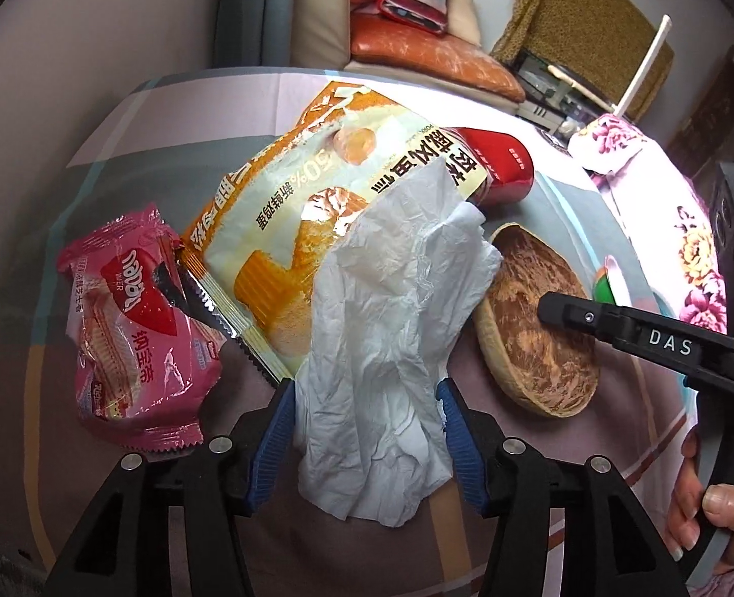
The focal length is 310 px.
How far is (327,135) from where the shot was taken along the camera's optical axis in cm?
12.2

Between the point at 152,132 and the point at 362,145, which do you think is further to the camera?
the point at 152,132

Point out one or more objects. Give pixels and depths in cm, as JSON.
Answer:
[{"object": "big orange-and-cream snack bag", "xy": [292, 216], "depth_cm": 11.6}, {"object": "pink wafer packet", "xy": [139, 329], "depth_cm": 9.5}]

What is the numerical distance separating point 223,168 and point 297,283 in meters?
0.126

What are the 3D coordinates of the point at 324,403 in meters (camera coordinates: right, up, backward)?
(-0.014, -0.034, -0.097)

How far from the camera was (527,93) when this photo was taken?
118.1 cm

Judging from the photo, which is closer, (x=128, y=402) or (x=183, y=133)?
(x=128, y=402)

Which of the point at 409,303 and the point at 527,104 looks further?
the point at 527,104

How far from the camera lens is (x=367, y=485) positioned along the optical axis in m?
0.102

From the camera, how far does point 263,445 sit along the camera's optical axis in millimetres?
75

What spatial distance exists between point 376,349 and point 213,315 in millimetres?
70

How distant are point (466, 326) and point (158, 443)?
157mm

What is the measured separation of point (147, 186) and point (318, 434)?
0.615 ft

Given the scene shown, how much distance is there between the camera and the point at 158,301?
0.338 feet

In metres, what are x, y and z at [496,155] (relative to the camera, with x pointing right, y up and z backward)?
(0.085, 0.095, -0.179)

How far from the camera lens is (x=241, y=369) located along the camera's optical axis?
12.5cm

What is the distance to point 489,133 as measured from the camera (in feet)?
0.616

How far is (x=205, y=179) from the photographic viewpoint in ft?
0.565
